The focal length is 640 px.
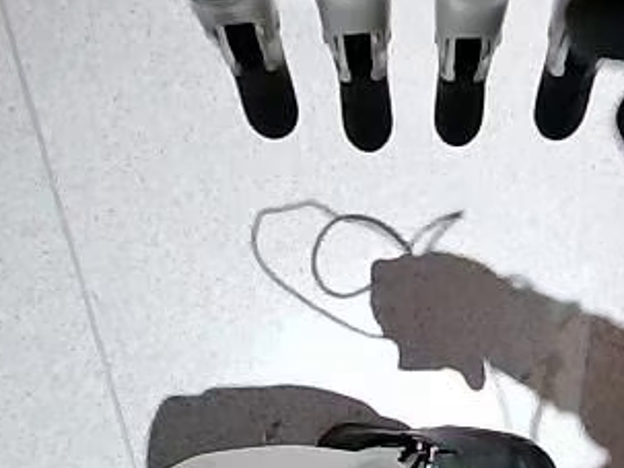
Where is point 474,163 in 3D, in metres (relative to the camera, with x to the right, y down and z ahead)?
(0.141, -0.060, 0.556)

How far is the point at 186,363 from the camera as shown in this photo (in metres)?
0.541

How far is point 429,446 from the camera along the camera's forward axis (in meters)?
0.481

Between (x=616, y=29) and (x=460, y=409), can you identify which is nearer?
(x=616, y=29)

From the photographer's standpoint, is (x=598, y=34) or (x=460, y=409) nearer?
(x=598, y=34)

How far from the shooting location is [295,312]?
54.4 centimetres

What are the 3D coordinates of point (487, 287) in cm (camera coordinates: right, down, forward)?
(14.7, 4.5, 52.9)

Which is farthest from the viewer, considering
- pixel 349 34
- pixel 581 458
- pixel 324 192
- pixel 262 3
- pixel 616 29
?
pixel 324 192

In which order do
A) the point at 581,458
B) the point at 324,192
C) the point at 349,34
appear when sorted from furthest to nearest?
1. the point at 324,192
2. the point at 581,458
3. the point at 349,34

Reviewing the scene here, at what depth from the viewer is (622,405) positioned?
1.610ft

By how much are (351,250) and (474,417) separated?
0.174 m

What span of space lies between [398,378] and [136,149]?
0.986ft

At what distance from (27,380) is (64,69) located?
27.4 centimetres

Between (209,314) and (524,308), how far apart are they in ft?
0.870

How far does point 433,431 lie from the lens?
0.497m

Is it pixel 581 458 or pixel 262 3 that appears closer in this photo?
pixel 262 3

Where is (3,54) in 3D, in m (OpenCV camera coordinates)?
(-0.270, -0.155, 0.629)

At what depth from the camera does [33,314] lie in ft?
1.852

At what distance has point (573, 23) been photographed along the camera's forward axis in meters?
0.071

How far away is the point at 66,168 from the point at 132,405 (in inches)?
8.40

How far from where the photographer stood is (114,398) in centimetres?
53.9

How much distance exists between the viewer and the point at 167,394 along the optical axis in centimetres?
53.6

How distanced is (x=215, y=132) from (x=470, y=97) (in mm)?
425
